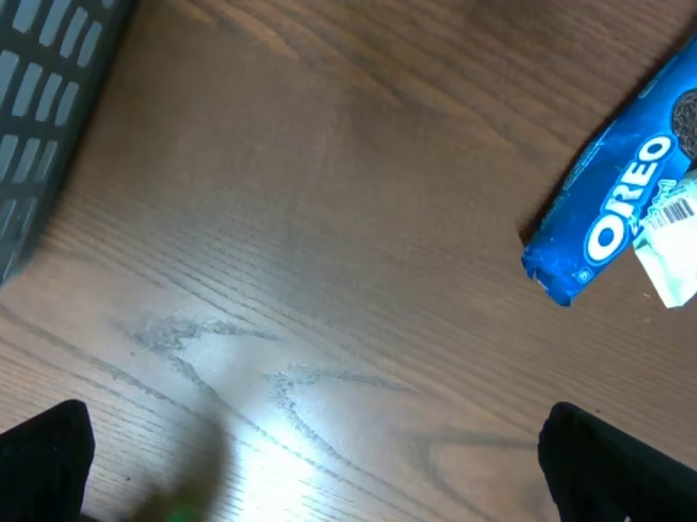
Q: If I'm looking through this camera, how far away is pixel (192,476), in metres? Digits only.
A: 0.350
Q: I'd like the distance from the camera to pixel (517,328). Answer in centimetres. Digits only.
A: 34.9
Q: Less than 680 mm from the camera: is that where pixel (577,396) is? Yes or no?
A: yes
